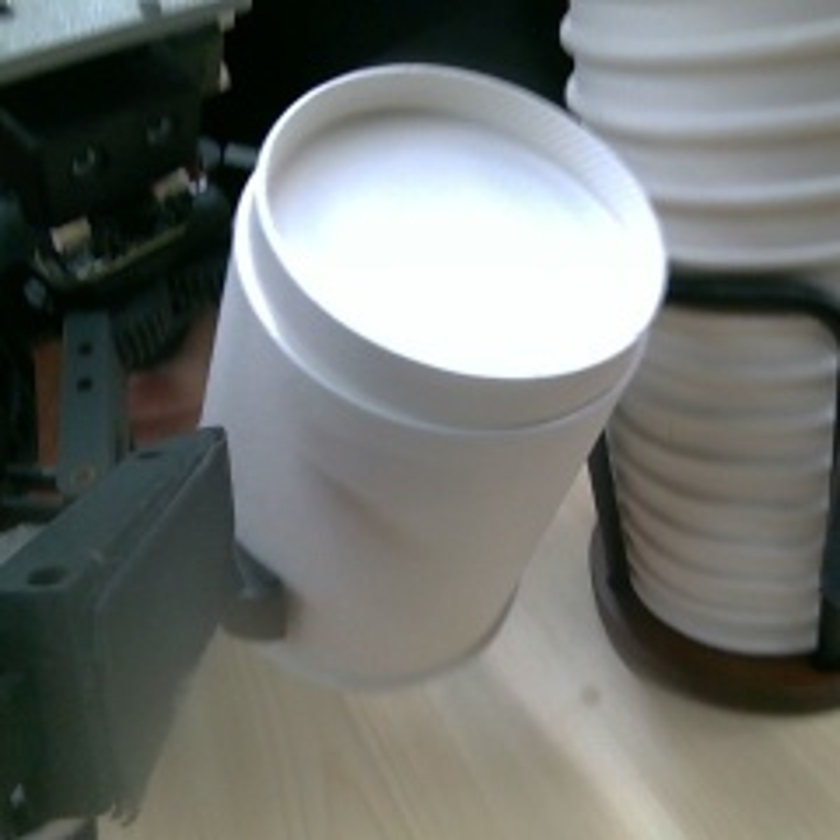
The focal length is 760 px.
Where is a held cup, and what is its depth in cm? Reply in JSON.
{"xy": [421, 404], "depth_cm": 9.4}
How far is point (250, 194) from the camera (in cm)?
10.2
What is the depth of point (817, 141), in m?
0.135
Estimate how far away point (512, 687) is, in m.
0.239
